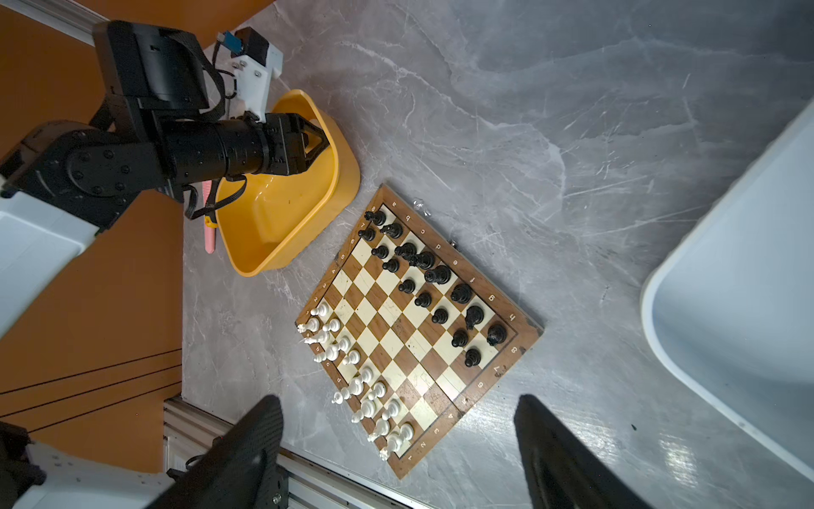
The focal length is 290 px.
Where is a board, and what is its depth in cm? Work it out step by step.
Pixel: (405, 348)
Edges: (327, 268), (472, 405)
Apparent size = sqrt((472 - 327)^2 + (405 - 268)^2) = 199 px
Actual size ≈ 23.9 cm
Distance from the camera = focal length * actual size / apparent size = 290 * 23.9 / 199 = 34.8 cm
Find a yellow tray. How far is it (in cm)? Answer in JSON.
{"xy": [284, 211], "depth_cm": 46.7}
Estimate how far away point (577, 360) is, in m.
0.269
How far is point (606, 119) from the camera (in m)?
0.264
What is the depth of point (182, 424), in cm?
61.8
